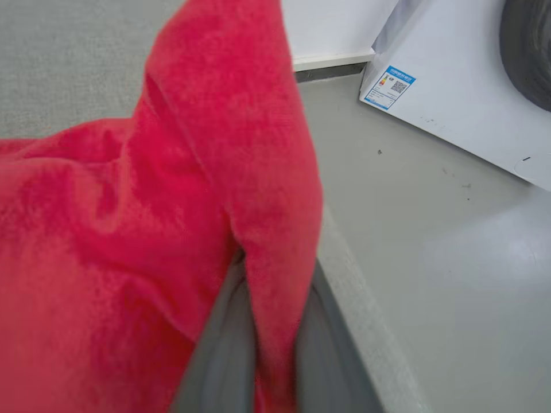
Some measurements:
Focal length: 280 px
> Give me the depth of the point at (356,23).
61.6 cm
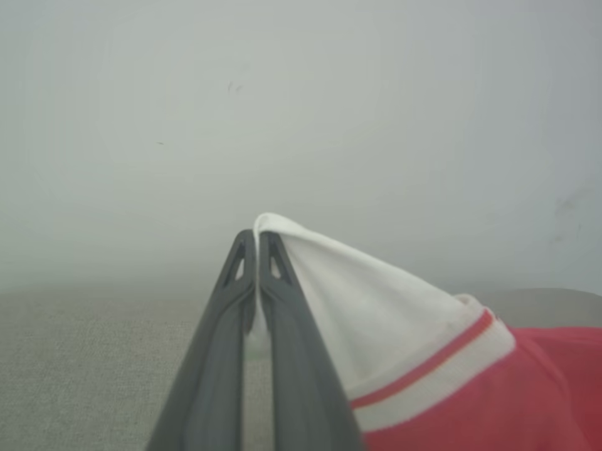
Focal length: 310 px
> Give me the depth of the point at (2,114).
39.4 cm
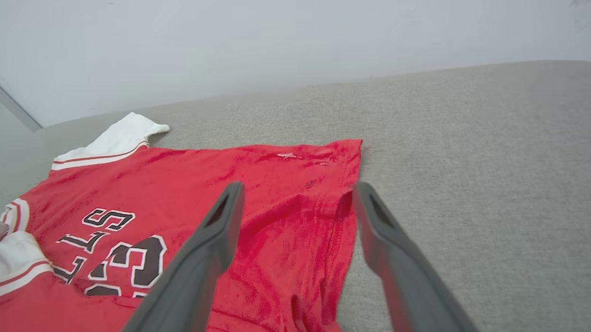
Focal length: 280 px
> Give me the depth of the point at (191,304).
6.3 cm
